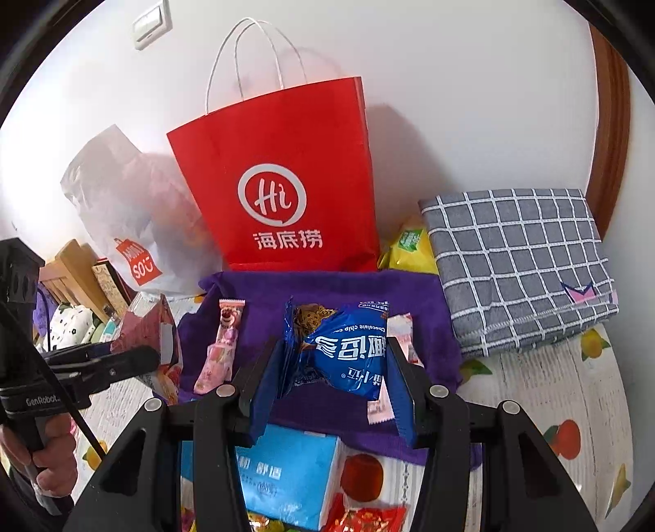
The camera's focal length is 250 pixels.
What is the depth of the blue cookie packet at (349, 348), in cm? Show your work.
Actual size ≈ 4.5 cm
Opposite edges: (285, 345), (385, 351)
Size in the image = √((385 − 285)² + (351 − 345)²) = 100 px
Depth = focal length × actual size ÷ size in the image = 250 × 4.5 ÷ 100 = 11.2 cm
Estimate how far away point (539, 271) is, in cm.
26.6
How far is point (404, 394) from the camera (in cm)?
7.9
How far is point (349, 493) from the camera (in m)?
0.173
